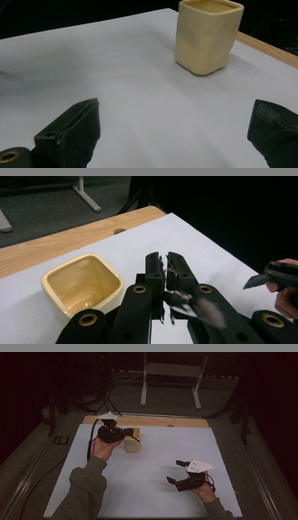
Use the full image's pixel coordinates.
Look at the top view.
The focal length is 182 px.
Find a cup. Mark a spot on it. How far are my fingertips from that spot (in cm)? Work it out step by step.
Where the fingertips would meet: pixel (170, 113), depth ≈ 11.2 cm
Cup: pixel (209, 35), depth ≈ 26.9 cm
Ahead = object depth - fingertip depth = 26.9 - 11.2 = 15.7 cm
Right of the fingertips ≈ 7.1 cm
Down from the fingertips ≈ -10.5 cm
Straight-line distance = √(ahead² + right² + down²) = √(15.7² + 7.1² + (-10.5)²) = 20.2 cm
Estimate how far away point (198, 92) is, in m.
0.298
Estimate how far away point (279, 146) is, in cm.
7.2
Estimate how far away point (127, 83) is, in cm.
31.5
